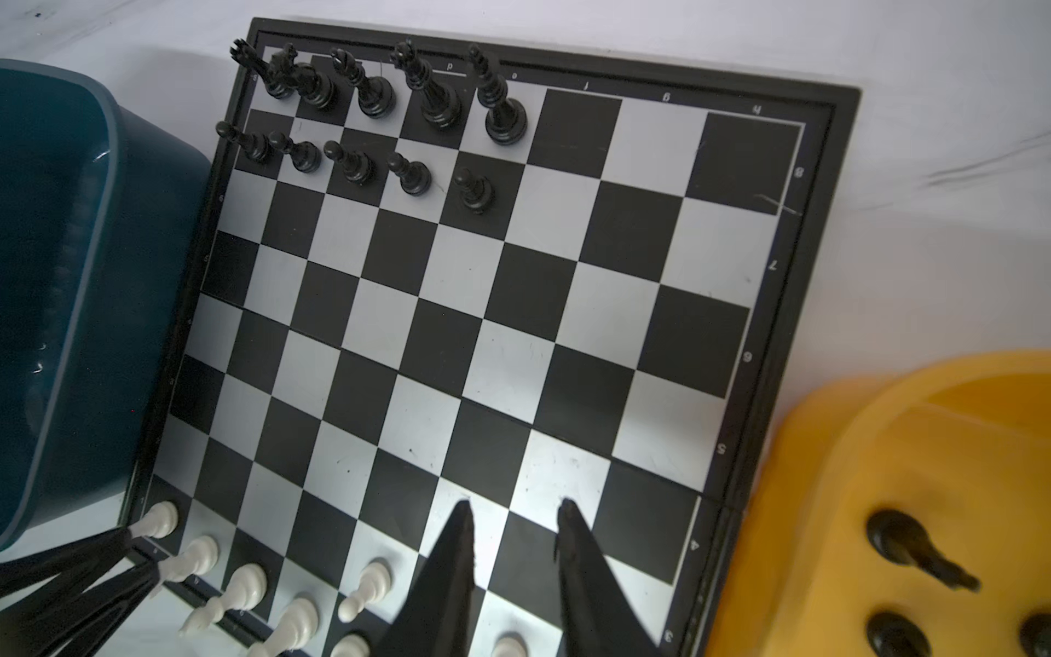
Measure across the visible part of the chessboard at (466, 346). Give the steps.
Real size ≈ 31.3 cm
Opposite edges: (187, 281), (769, 417)
Apparent size = sqrt((769 - 187)^2 + (417 - 281)^2) = 598 px
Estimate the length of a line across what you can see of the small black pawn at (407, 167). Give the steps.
Real size ≈ 2.2 cm
Opposite edges: (398, 153), (424, 192)
Apparent size = sqrt((424 - 398)^2 + (192 - 153)^2) = 47 px
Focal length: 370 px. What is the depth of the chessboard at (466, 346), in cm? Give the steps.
Depth = focal length * real size / apparent size = 370 * 31.3 / 598 = 19.4 cm
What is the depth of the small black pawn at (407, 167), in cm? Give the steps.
Depth = focal length * real size / apparent size = 370 * 2.2 / 47 = 17.3 cm
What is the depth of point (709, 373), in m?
0.149
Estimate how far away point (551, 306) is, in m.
0.166
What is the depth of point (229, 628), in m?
0.200
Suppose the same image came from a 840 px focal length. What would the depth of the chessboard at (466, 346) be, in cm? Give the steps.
Depth = focal length * real size / apparent size = 840 * 31.3 / 598 = 44.0 cm
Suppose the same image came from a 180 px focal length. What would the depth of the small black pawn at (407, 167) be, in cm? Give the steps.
Depth = focal length * real size / apparent size = 180 * 2.2 / 47 = 8.4 cm
